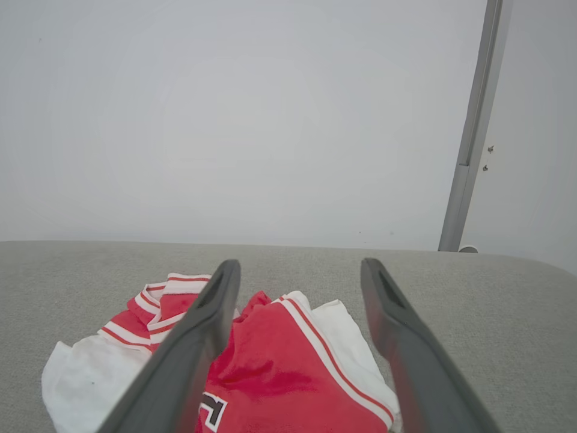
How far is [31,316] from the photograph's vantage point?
0.349 metres

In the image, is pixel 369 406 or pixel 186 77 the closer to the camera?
pixel 369 406

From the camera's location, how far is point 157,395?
63 mm

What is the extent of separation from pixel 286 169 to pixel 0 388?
49.3 centimetres

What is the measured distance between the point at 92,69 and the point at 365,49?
1.628 feet

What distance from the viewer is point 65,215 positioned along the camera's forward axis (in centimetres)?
67.6

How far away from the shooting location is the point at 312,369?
20.0 cm

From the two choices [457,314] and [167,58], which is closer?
[457,314]

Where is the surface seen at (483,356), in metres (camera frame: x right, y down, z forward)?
(0.178, 0.128, 0.265)

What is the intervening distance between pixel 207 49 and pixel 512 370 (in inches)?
23.84

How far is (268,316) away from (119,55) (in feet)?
1.815

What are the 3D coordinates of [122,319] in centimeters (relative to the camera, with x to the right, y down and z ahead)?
(-17.2, 10.6, 30.7)

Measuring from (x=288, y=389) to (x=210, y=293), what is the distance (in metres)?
0.137

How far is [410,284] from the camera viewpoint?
0.365 meters

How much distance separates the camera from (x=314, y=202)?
0.618 metres

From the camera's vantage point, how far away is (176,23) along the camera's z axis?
0.502 meters

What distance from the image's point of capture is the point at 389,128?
1.789ft

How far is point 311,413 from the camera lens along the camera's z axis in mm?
177

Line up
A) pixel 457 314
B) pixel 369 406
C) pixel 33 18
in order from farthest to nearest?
pixel 33 18 > pixel 457 314 > pixel 369 406

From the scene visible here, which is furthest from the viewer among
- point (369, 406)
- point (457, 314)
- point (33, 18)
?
point (33, 18)

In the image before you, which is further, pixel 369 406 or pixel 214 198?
pixel 214 198

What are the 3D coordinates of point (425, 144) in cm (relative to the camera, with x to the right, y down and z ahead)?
(25.6, -13.6, 55.1)

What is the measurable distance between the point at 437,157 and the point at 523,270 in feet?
0.839
